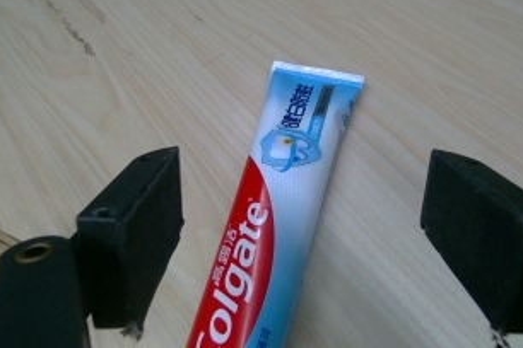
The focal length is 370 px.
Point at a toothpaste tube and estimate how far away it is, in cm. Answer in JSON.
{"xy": [246, 306], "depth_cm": 14.7}
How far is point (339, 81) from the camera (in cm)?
23.4
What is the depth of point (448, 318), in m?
0.170
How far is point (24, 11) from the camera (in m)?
0.310
